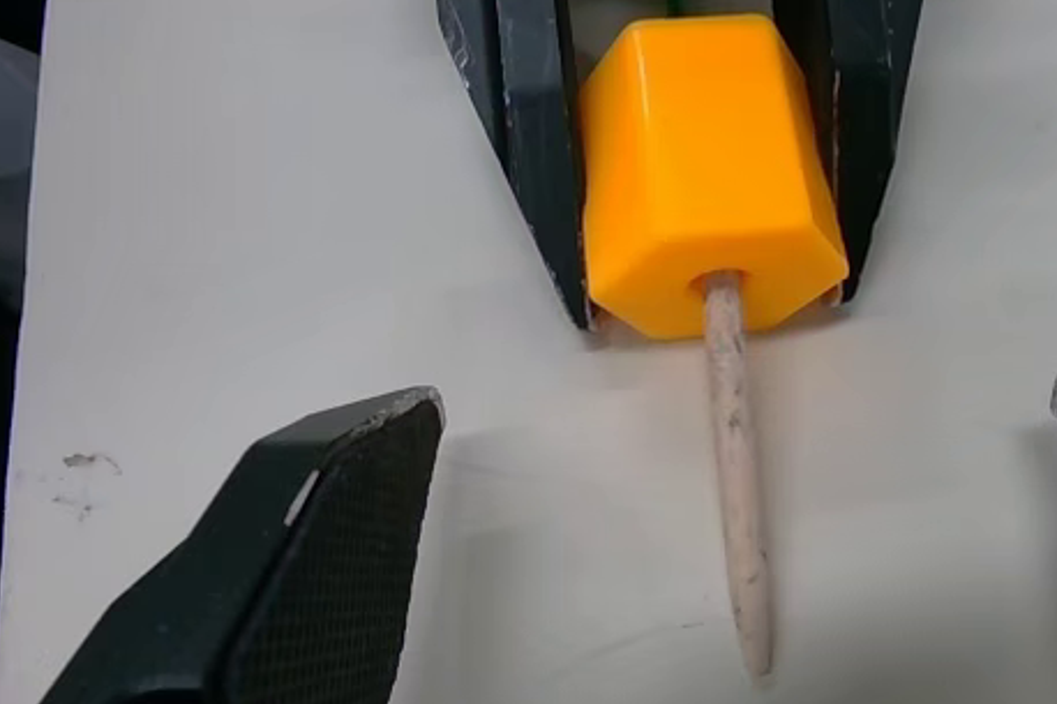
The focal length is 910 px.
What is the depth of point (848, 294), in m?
0.116
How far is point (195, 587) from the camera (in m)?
0.061
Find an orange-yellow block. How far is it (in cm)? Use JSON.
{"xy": [709, 181], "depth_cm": 9.8}
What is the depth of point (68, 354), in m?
0.116
